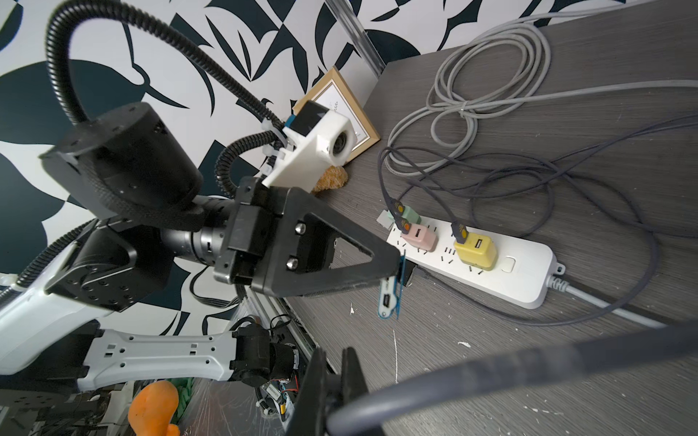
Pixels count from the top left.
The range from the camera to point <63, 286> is 19.3 centimetres.
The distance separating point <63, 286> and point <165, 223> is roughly 10.8 centimetres.
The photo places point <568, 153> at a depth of 34.0 centimetres.
